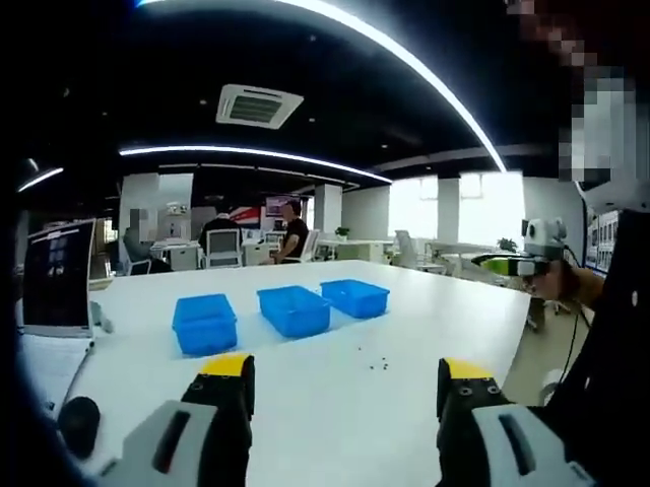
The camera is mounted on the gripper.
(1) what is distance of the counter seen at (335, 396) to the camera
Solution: 23.1cm
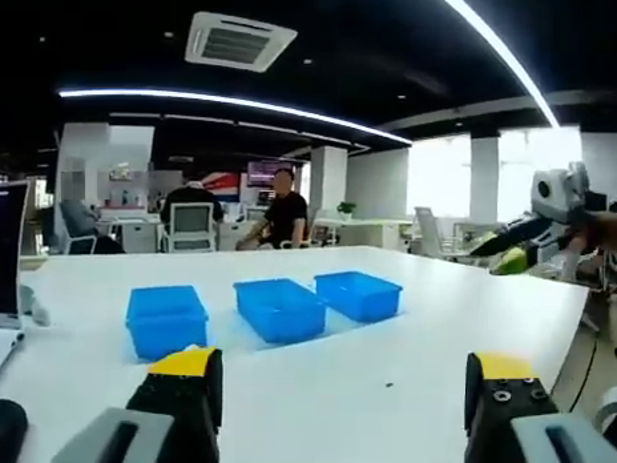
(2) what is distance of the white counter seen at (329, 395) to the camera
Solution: 27.5cm
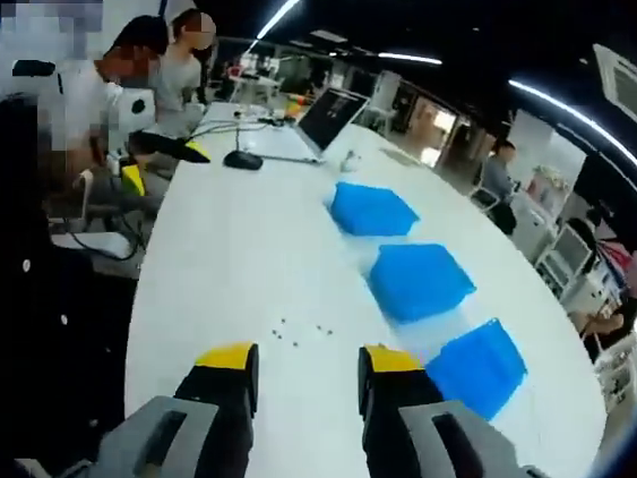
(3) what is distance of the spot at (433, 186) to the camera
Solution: 93.7cm
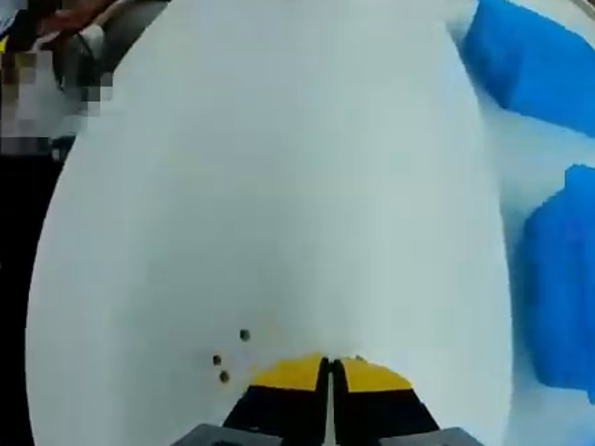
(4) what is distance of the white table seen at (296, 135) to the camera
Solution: 17.1cm
